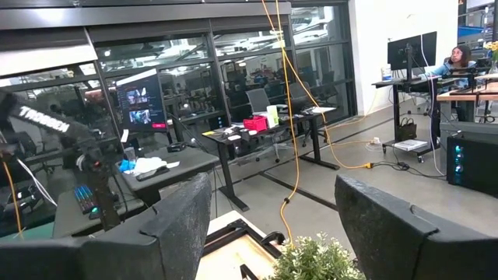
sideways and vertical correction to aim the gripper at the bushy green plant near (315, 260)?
3.9 inches to the right; 11.8 inches down
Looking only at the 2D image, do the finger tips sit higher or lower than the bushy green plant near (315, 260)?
higher
